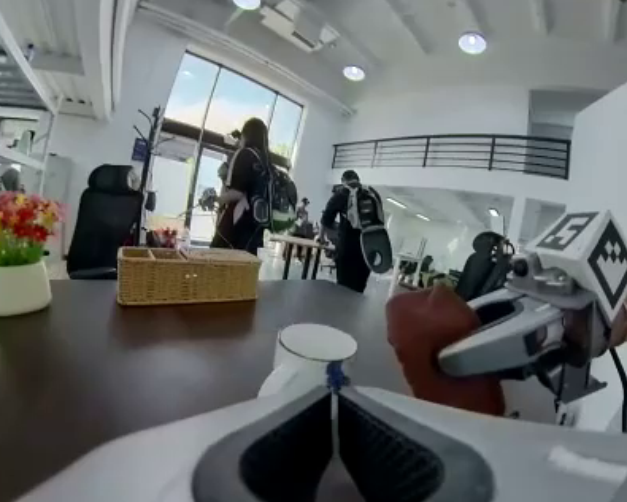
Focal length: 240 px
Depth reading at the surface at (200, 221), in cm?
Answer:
From the lens, the surface at (200, 221) is about 531 cm away.
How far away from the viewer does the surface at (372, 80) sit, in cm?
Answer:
The camera is separated from the surface at (372, 80) by 594 cm.
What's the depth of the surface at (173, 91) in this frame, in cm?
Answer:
The z-distance from the camera to the surface at (173, 91) is 443 cm.
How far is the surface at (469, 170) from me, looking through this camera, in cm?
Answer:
The camera is separated from the surface at (469, 170) by 416 cm.
